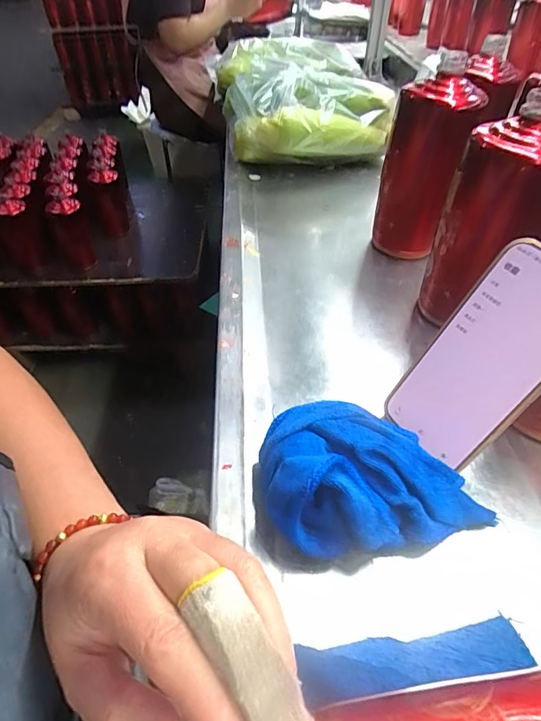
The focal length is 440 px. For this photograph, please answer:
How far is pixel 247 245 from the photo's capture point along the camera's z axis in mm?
527

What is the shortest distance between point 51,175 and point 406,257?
0.97 metres

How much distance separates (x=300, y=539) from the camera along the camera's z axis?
265 mm

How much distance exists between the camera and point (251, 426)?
342 mm

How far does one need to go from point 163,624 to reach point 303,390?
0.24 meters

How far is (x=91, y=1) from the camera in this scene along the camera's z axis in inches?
75.57

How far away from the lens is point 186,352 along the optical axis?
1.21 m

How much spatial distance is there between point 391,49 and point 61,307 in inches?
42.23

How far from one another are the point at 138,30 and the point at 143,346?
91.1cm

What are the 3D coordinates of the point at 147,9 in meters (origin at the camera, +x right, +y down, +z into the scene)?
(-0.336, -0.954, 1.188)

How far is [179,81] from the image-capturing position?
1253 millimetres

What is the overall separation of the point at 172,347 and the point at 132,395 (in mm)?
192

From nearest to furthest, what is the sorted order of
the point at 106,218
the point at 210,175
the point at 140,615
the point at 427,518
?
the point at 140,615
the point at 427,518
the point at 106,218
the point at 210,175

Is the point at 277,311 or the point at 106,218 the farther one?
the point at 106,218

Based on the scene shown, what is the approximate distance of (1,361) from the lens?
0.34m

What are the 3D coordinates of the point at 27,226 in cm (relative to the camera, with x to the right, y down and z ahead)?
(-58.8, -32.4, 106.0)

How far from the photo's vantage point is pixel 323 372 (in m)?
0.39

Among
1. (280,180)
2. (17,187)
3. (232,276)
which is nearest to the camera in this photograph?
(232,276)

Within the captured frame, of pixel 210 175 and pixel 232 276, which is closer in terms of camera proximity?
pixel 232 276

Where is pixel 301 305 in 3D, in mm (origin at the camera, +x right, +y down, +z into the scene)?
(32, -58, 460)

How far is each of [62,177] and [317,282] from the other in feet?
2.94

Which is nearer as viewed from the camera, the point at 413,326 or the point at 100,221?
the point at 413,326

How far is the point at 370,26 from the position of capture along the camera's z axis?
3.858 ft
